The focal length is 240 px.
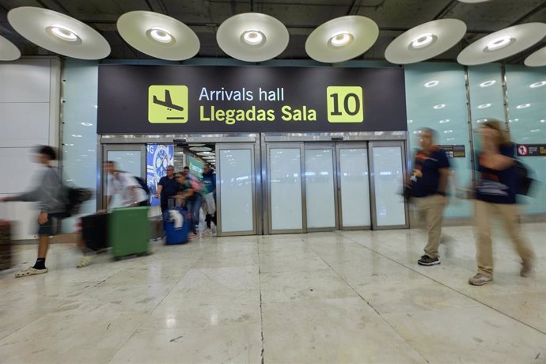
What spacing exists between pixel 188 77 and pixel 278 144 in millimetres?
2546

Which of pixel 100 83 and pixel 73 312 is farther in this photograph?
pixel 100 83

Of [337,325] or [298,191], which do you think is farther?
[298,191]

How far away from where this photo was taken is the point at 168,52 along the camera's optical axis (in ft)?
13.5

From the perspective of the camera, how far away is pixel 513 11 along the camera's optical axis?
512 centimetres

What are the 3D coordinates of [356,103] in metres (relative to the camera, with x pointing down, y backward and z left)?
(-1.86, -5.72, -1.97)

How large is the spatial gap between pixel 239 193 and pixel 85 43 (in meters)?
3.68

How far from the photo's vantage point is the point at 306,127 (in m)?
5.60

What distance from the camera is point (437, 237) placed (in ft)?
9.79

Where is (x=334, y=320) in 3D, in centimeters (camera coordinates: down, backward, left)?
(100, -174, -44)

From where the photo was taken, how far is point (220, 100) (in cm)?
552

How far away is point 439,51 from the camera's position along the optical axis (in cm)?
418

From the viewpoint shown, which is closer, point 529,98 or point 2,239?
point 2,239

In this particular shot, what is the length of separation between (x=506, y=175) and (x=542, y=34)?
3.34m

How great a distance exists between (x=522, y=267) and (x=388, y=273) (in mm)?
1311

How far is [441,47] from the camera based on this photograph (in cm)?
409

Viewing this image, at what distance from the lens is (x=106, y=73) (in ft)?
17.6

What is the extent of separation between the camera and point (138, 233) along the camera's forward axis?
370 cm

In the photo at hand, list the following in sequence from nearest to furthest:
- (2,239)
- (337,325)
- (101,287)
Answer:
(337,325)
(101,287)
(2,239)

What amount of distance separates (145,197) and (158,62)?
11.6 ft

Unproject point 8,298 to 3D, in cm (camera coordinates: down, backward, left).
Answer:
(112, -232, 253)

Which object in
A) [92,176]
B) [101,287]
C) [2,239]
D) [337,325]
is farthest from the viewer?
[92,176]

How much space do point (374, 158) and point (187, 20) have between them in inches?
205
